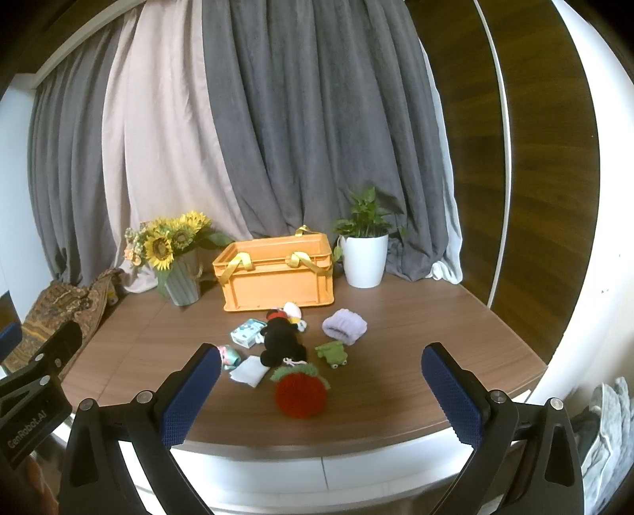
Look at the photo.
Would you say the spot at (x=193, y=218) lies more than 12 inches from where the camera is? Yep.
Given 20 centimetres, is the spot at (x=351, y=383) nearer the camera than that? Nope.
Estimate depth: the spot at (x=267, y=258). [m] About 0.728 metres.
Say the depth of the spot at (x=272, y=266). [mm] About 565 millimetres.
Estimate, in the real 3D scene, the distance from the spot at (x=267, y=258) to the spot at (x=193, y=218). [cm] About 25.7 centimetres.
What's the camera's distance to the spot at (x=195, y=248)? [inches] About 25.1 inches.
